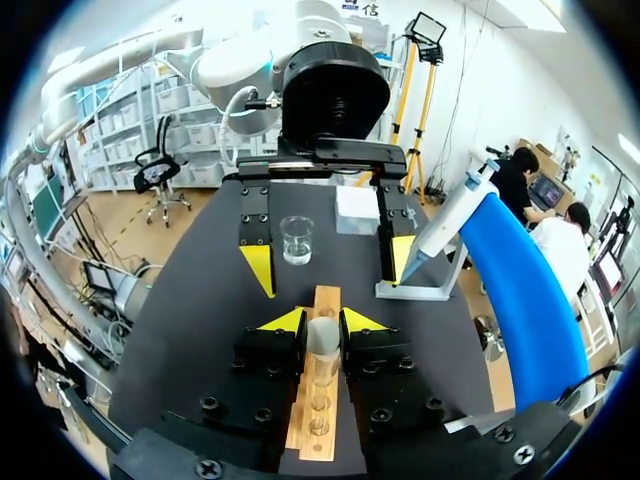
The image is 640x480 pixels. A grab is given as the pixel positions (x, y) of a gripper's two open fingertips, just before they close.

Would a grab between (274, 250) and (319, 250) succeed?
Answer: No

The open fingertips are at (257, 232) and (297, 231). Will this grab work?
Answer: No

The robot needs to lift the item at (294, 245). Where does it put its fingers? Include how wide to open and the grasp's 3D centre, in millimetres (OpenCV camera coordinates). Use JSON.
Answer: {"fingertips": [[275, 238], [317, 237]], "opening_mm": 84, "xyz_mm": [-54, 9, 421]}

